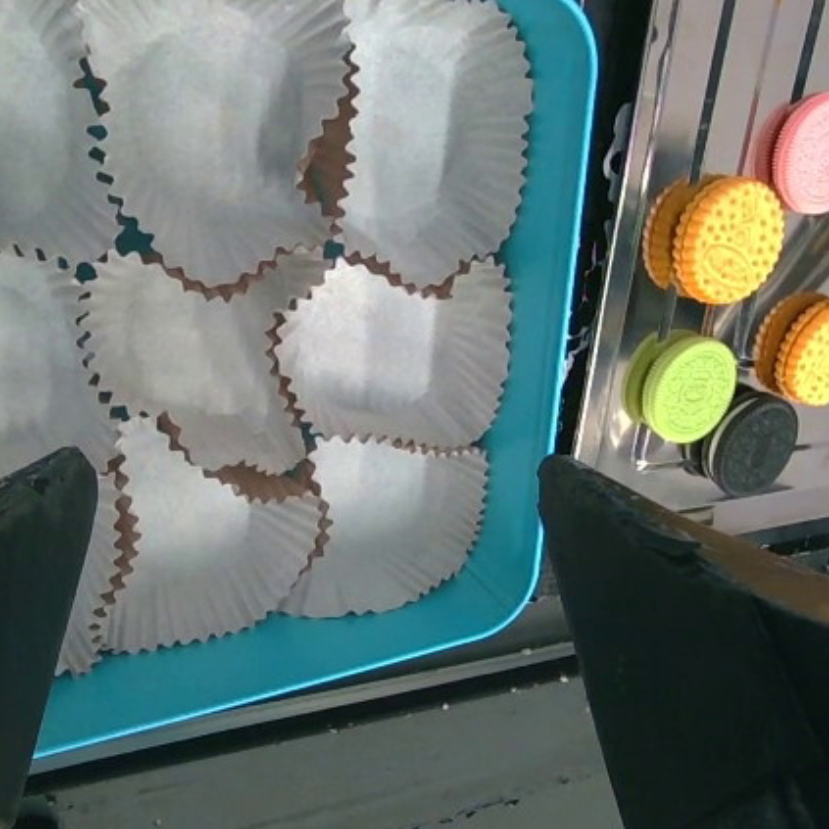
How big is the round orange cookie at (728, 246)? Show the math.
Physical size ≈ 4.7 cm
Endpoints: (728, 177), (728, 302)
Size in pixels = 302 - 177 = 125 px
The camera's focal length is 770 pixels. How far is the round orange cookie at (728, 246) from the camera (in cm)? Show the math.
Distance from the camera = focal length · physical size / size in pixels = 770 · 4.7 / 125 = 29.0 cm
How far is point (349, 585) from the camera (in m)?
0.241
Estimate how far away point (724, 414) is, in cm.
32.0
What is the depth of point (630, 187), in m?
0.265
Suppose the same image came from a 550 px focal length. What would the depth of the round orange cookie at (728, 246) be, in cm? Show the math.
Distance from the camera = focal length · physical size / size in pixels = 550 · 4.7 / 125 = 20.7 cm
